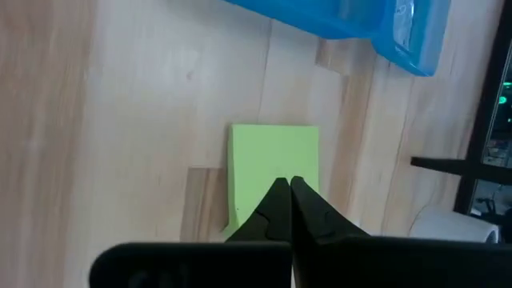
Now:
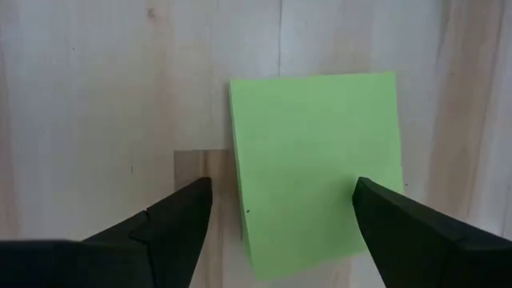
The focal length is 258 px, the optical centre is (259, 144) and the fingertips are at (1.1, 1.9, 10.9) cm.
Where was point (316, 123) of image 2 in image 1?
[275, 154]
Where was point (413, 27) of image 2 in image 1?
[327, 102]
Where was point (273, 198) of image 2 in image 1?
[247, 199]
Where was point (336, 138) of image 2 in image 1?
[285, 163]
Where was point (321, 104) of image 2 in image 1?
[279, 142]
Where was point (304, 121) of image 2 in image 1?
[269, 152]
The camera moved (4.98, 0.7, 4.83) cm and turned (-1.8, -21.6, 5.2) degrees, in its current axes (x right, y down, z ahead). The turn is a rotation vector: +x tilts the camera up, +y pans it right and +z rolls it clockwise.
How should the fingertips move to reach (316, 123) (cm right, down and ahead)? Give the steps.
Same point in image 1: (275, 154)
Lens distortion: small
With the camera's turn undone = (275, 154) rotated by (1.8, 21.6, -5.2) degrees = (381, 140)
Parallax in x = 381 − 316 = 65 px
Pixels from centre = 381 − 259 = 122 px
Depth = (focal length × move right − pixels from centre × move ahead) / parallax = (258 × 4.98 − 122 × 4.83) / 65 = (1284.84 − 589.26) / 65 = 695.58 / 65 = 10.7 cm
Right of the camera = (x − centre x) × depth / focal length = (316 − 259) × 10.7 / 258 = 2.4 cm
Down from the camera = (y − centre y) × depth / focal length = (123 − 144) × 10.7 / 258 = -0.9 cm
From the fingertips = (right, down, depth) − fingertips = (2.4, -0.9, 10.7) − (1.1, 1.9, 10.9) = (1.3, -2.8, -0.2) cm
Between the fingers? no
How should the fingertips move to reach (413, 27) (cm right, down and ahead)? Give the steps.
Same point in image 1: (327, 102)
Lens distortion: small
With the camera's turn undone = (327, 102) rotated by (1.8, 21.6, -5.2) degrees = (444, 72)
Parallax in y = 72 − 27 = 45 px
Pixels from centre = 72 − 144 = -72 px
Depth = (focal length × move down − pixels from centre × move ahead) / parallax = (258 × 0.7 − (-72) × 4.83) / 45 = (180.6 − (-347.76)) / 45 = 528.36 / 45 = 11.7 cm
Right of the camera = (x − centre x) × depth / focal length = (413 − 259) × 11.7 / 258 = 7.0 cm
Down from the camera = (y − centre y) × depth / focal length = (27 − 144) × 11.7 / 258 = -5.3 cm
From the fingertips = (right, down, depth) − fingertips = (7.0, -5.3, 11.7) − (1.1, 1.9, 10.9) = (5.9, -7.2, 0.8) cm
Between the fingers? no
